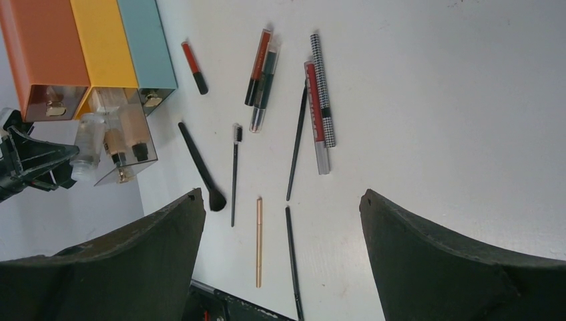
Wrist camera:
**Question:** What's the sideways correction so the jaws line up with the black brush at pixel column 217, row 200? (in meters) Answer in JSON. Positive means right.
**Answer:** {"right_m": -0.117}

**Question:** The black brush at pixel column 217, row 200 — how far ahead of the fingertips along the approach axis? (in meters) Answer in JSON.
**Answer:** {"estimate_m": 0.180}

